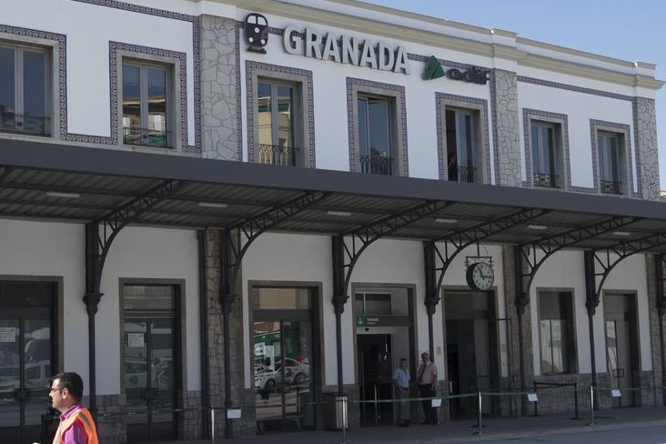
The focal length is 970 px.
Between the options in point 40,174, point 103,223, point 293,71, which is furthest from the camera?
point 293,71

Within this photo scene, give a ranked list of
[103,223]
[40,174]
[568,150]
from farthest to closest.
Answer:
[568,150], [103,223], [40,174]

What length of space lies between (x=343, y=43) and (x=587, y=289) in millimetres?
9829

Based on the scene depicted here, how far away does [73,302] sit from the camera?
1784cm

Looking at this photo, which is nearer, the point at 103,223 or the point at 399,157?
the point at 103,223

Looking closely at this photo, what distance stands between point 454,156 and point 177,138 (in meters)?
7.61

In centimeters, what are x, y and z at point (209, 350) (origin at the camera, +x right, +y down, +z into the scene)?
(-247, 258, 1921)

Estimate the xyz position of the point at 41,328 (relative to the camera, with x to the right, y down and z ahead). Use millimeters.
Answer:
(-5433, 1987, 17667)

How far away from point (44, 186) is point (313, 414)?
8.66 m

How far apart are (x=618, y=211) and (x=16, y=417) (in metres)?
12.9

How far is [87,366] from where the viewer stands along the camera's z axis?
17791 millimetres

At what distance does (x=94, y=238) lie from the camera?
18.0 metres

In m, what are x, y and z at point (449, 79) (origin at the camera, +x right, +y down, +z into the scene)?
(2.80, -3.44, 23.88)

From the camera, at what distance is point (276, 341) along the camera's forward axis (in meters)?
20.8

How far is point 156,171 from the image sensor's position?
1442 cm

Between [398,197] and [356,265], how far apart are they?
448 cm

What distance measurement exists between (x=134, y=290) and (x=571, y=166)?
42.0 ft

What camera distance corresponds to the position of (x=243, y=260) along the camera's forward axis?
797 inches

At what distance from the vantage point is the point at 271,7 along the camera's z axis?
69.1 feet

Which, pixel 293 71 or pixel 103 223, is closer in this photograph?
pixel 103 223

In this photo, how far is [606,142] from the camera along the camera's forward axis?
27.6 m

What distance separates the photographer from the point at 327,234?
2149 centimetres

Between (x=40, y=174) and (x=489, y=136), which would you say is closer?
(x=40, y=174)
